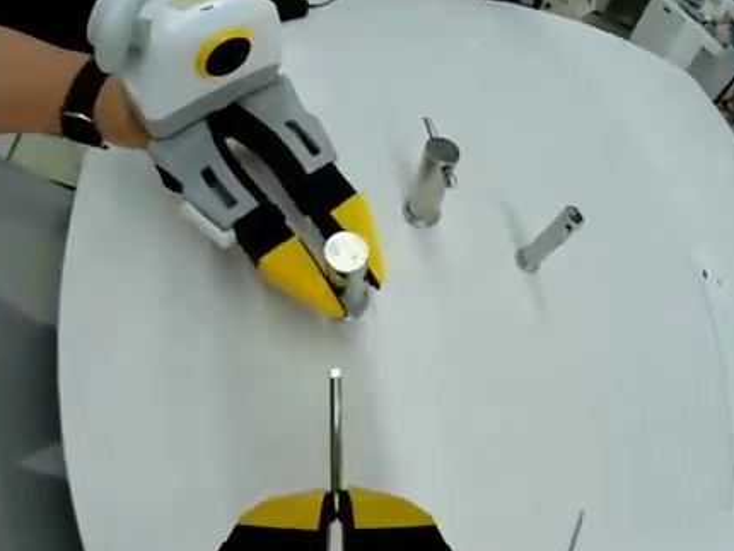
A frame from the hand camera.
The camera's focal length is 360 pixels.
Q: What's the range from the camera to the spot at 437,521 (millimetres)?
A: 166 mm.
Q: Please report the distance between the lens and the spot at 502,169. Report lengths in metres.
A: 0.266 m.
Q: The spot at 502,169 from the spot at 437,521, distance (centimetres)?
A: 25.1 cm.
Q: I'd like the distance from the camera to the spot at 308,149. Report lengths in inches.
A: 7.2 in.
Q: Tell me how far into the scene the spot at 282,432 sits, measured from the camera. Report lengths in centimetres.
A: 18.0 cm.
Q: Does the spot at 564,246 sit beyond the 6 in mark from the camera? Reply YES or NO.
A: YES.
